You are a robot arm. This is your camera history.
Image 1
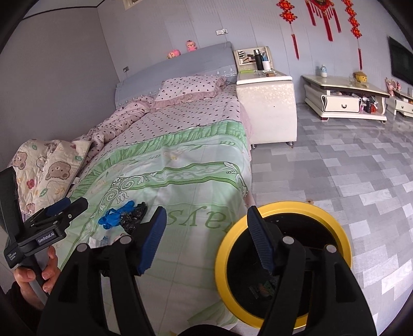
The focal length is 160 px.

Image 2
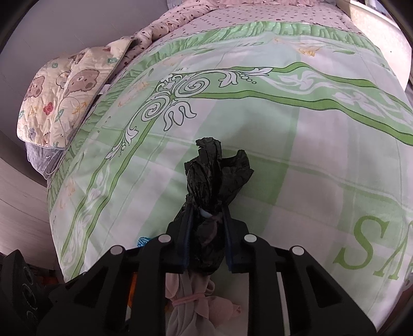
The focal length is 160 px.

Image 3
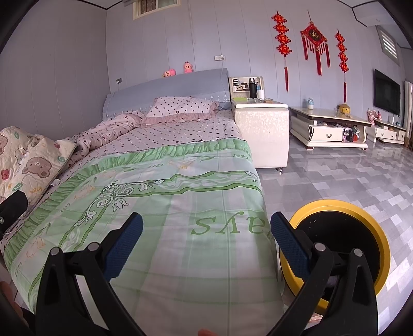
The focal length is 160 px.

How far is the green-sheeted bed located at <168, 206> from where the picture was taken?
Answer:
40 cm
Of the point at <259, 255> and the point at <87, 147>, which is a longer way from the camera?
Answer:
the point at <87, 147>
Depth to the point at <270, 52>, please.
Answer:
174 cm
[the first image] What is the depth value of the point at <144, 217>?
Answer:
44 cm
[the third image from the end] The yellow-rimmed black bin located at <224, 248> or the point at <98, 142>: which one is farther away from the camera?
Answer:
the point at <98, 142>
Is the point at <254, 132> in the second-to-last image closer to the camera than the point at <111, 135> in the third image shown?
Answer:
yes
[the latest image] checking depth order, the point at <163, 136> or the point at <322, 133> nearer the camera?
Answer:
the point at <163, 136>
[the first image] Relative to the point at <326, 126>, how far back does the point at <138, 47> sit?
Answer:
49 cm
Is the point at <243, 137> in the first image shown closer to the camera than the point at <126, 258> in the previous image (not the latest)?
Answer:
no
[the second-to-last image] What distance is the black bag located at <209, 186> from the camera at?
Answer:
12 cm
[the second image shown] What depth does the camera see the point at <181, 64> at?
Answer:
36 cm
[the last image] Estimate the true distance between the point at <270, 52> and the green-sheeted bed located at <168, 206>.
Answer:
247 cm
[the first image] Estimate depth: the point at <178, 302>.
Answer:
22 cm
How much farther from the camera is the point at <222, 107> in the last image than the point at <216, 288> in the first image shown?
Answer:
160 cm
